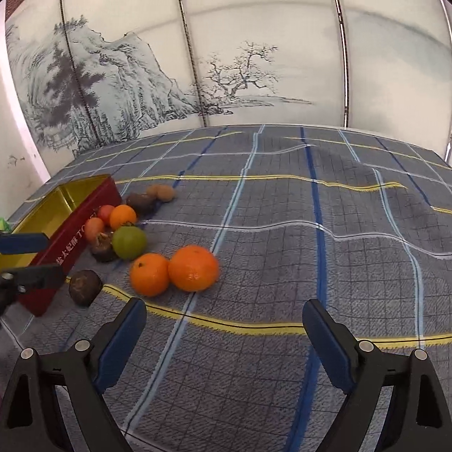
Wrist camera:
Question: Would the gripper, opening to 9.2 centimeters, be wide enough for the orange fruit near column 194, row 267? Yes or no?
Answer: Yes

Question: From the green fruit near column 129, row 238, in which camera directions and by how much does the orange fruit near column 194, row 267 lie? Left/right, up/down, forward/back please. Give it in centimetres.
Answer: right by 7.4; down by 2.2; back by 4.3

